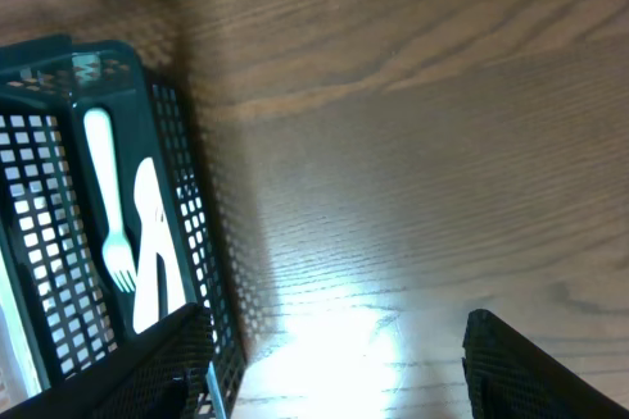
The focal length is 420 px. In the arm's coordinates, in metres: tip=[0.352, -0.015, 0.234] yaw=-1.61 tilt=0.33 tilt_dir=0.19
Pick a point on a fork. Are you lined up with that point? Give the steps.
Fork: at (117, 256)
Spot straight below the gripper: (360, 197)
Error right in the image ≈ -0.203 m
Error up in the image ≈ -0.052 m
Image right, in the arm's axes = (cos(yaw), sin(yaw)) = (cos(-1.61), sin(-1.61)) = (-0.039, -0.999)
Image up, in the arm's axes = (-sin(yaw), cos(yaw)) = (0.999, -0.039)
Move = error right * image right + error up * image up = -0.203 * (-0.039, -0.999) + (-0.052) * (0.999, -0.039) = (-0.044, 0.205) m
New position = tip + move = (0.352, -0.015) + (-0.044, 0.205) = (0.308, 0.190) m
Distance to move = sqrt((-0.044)^2 + 0.205^2) = 0.210 m
Lined up (within 0.02 m)? 0.210 >= 0.02, so no
